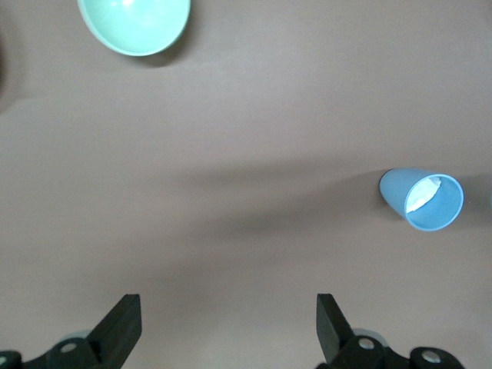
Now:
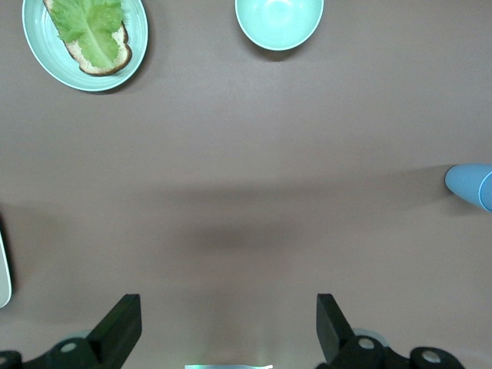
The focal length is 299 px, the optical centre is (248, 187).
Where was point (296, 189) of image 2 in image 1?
[207, 212]
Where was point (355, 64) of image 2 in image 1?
[254, 61]
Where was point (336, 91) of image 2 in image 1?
[236, 95]
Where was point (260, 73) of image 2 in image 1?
[143, 83]
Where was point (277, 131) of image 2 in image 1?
[174, 148]
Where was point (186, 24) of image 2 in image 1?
[42, 32]
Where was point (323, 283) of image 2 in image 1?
[256, 312]
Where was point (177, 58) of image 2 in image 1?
[40, 74]
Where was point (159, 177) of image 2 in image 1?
[49, 214]
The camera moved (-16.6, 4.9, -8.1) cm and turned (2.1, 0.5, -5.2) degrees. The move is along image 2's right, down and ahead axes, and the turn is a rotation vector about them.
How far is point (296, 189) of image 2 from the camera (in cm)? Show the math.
Match in image 1: (207, 212)
Lens distortion: small
With the camera's turn undone = (207, 212) rotated by (-2.1, -0.5, 5.2) degrees = (202, 219)
Disparity in x = 202 - 296 = -94 px
Pixels from centre = 202 - 248 = -46 px
Depth = (focal length × move right - pixels from centre × move ahead) / disparity = (299 × (-16.6) - (-46) × (-8.1)) / (-94) = (-4963.4 - 372.6) / (-94) = -5336 / (-94) = 56.8 cm
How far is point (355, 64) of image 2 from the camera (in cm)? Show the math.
Match in image 1: (254, 61)
Lens distortion: small
With the camera's turn undone = (254, 61) rotated by (-2.1, -0.5, 5.2) degrees = (262, 75)
Disparity in x = 262 - 355 = -93 px
Pixels from centre = 262 - 248 = 14 px
Depth = (focal length × move right - pixels from centre × move ahead) / disparity = (299 × (-16.6) - 14 × (-8.1)) / (-93) = (-4963.4 - (-113.4)) / (-93) = -4850 / (-93) = 52.2 cm
